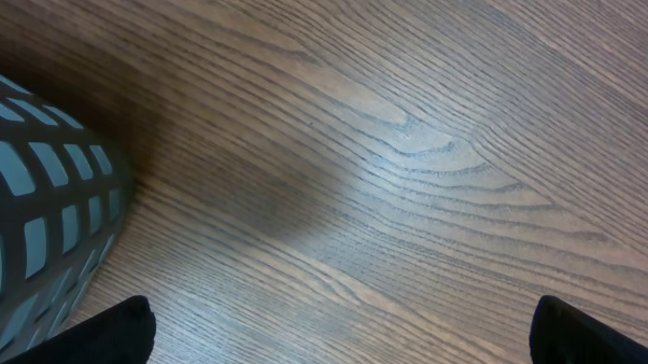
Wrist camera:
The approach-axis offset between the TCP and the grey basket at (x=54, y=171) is 6 cm.
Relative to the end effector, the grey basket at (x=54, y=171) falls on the left.
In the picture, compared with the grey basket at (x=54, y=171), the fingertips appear lower.
